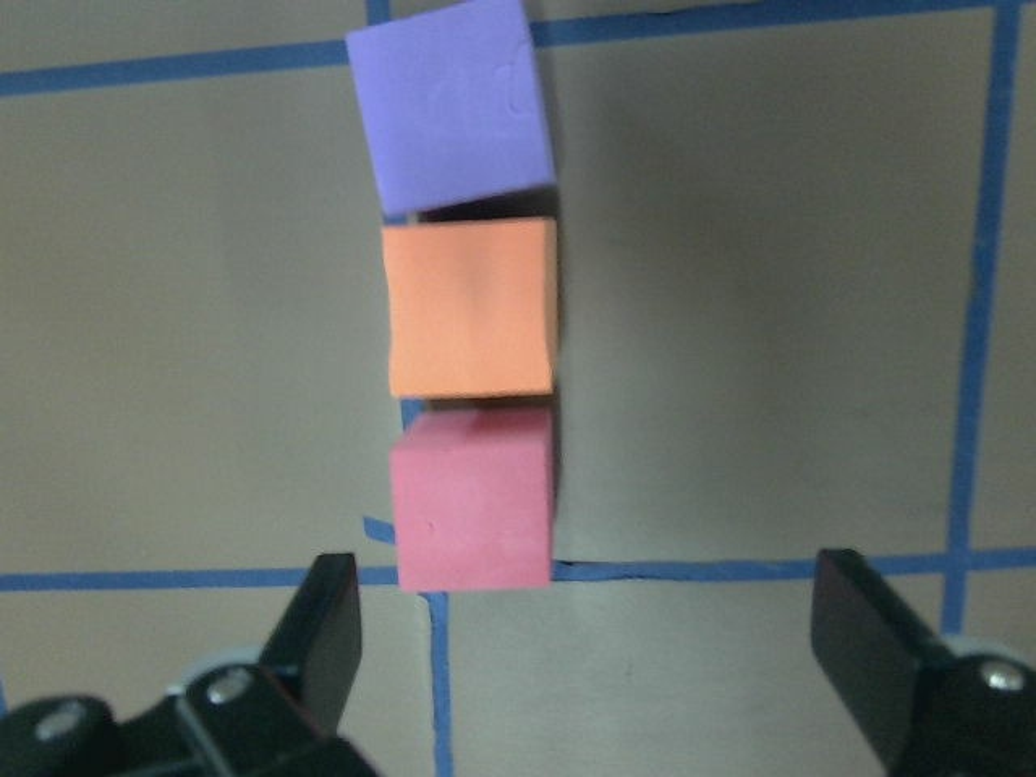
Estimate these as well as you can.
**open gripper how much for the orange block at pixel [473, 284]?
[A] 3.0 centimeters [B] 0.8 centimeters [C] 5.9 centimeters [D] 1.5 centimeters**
C

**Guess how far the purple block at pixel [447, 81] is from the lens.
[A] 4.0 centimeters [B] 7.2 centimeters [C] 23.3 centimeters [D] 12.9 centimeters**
C

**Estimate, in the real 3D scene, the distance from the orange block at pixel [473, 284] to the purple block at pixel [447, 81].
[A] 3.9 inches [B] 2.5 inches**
B

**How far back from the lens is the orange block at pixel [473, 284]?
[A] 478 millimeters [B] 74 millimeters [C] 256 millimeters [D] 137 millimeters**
C

